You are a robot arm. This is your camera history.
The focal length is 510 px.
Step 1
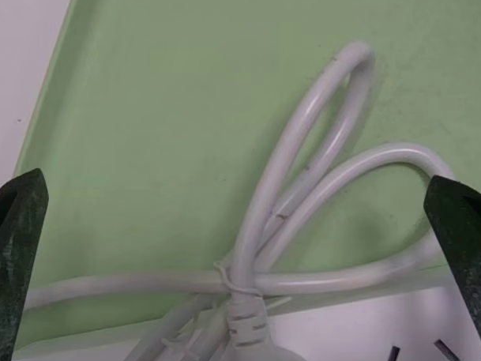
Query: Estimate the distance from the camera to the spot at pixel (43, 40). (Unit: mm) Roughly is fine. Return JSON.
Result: {"estimate_mm": 219}
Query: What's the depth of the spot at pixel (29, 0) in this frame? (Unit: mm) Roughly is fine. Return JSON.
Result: {"estimate_mm": 224}
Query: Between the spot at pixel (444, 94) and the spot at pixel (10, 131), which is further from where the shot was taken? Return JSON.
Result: {"estimate": "spot at pixel (10, 131)"}
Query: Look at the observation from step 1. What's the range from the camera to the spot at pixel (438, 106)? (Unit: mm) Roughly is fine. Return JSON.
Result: {"estimate_mm": 170}
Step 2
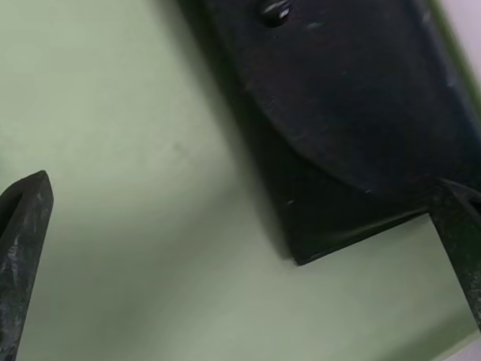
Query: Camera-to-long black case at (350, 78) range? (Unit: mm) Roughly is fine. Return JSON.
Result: {"estimate_mm": 161}
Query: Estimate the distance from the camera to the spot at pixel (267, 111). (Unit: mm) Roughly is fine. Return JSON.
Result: {"estimate_mm": 161}
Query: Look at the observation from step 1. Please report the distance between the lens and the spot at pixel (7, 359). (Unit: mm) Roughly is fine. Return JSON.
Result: {"estimate_mm": 90}
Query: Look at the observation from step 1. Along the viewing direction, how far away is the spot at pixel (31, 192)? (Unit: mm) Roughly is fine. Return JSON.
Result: {"estimate_mm": 110}
